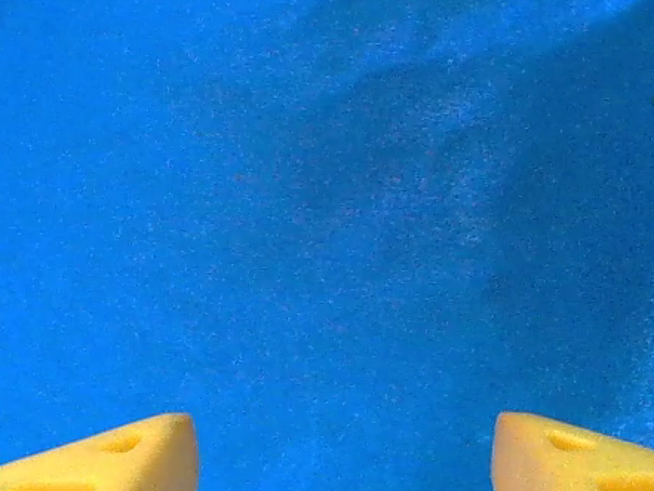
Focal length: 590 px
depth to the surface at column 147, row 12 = 6.9 inches
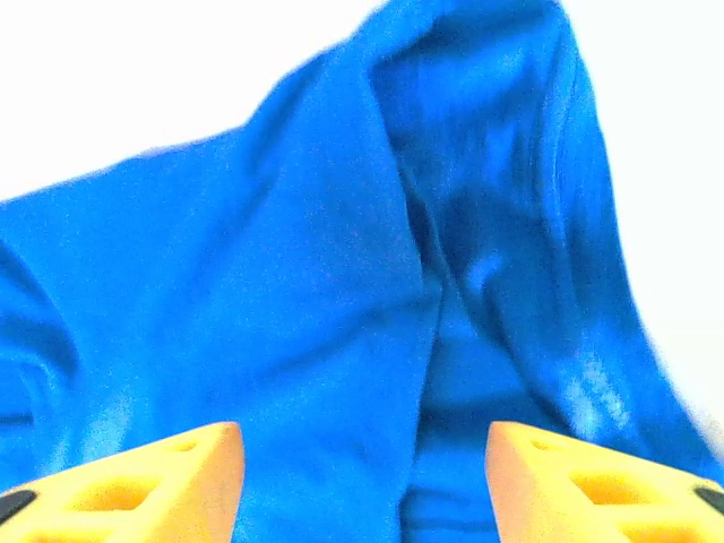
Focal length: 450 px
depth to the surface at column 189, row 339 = 7.4 inches
